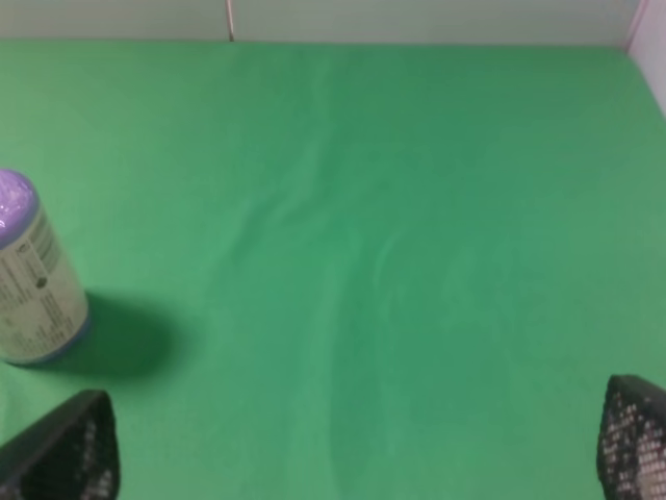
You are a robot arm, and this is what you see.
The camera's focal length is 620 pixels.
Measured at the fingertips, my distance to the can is 30.1cm.
